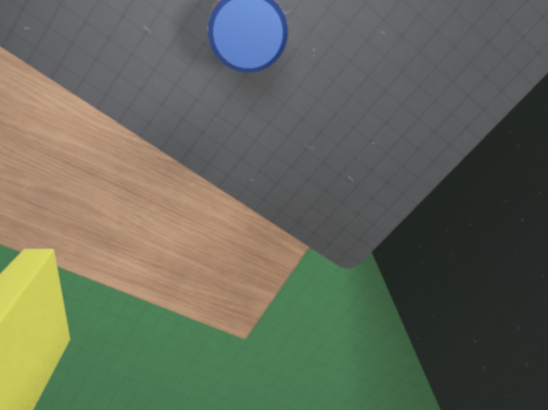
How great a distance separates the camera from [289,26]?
46.2cm

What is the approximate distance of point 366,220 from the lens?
561 millimetres

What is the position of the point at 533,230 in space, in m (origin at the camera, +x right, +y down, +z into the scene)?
(0.371, 0.036, 0.736)

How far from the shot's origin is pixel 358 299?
160.9 cm

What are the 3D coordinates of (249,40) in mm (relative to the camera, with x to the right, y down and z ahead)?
(-16, -108, 336)

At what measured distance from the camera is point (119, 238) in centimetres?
55.1

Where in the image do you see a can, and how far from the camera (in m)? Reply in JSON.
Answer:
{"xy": [247, 30], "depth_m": 0.333}

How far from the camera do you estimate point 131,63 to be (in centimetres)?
46.8

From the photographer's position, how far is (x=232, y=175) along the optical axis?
0.526m

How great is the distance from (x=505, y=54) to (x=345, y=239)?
0.244 meters

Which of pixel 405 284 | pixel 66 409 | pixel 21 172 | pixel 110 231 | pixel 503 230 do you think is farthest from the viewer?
pixel 66 409

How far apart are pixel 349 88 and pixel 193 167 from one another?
0.172m

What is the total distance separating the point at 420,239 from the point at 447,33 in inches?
22.27

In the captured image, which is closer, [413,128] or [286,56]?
[286,56]

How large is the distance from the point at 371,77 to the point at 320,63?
52 millimetres

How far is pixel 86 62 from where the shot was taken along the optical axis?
18.31 inches

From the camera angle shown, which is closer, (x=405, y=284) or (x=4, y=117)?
(x=4, y=117)

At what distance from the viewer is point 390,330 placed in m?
1.677
